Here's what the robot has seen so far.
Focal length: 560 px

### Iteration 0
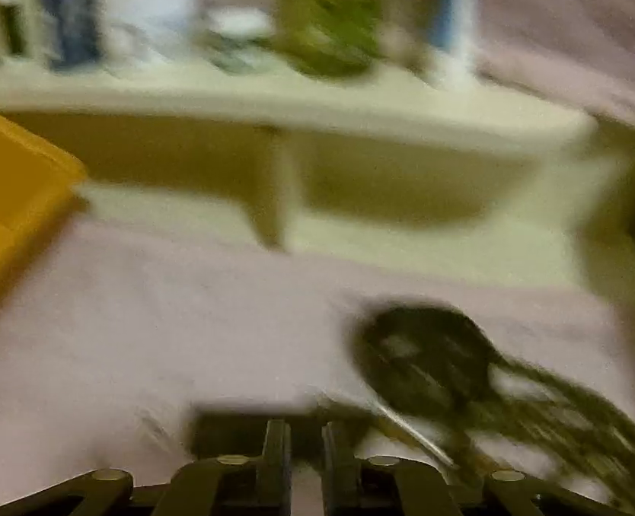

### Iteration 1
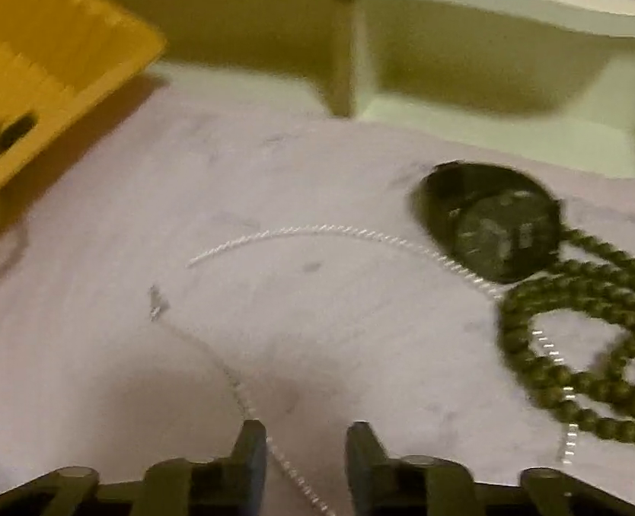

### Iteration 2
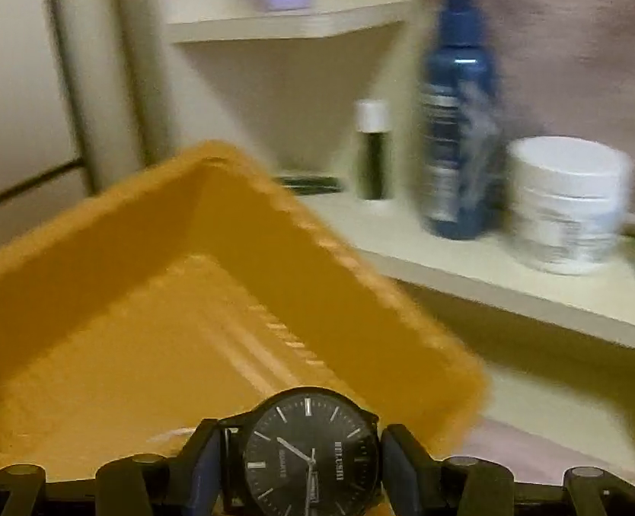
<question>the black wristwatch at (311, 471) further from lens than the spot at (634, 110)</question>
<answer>No.</answer>
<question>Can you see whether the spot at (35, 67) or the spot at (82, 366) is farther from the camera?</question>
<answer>The spot at (35, 67).</answer>
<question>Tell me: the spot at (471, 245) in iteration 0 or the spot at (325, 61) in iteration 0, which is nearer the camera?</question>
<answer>The spot at (325, 61) in iteration 0.</answer>
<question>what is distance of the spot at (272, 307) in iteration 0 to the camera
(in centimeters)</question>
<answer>29.4 centimeters.</answer>
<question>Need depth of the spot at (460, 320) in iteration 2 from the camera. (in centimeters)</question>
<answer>39.4 centimeters.</answer>
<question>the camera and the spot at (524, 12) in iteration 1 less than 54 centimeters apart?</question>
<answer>Yes.</answer>
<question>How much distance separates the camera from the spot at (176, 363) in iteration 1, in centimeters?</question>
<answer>19.9 centimeters.</answer>
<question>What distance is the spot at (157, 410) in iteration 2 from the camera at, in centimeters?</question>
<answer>27.3 centimeters.</answer>
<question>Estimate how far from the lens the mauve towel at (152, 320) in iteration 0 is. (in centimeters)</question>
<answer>28.3 centimeters.</answer>
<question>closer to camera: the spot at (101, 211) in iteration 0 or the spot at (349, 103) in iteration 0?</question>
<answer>The spot at (349, 103) in iteration 0.</answer>
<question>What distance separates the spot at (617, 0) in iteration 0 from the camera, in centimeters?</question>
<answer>26.3 centimeters.</answer>
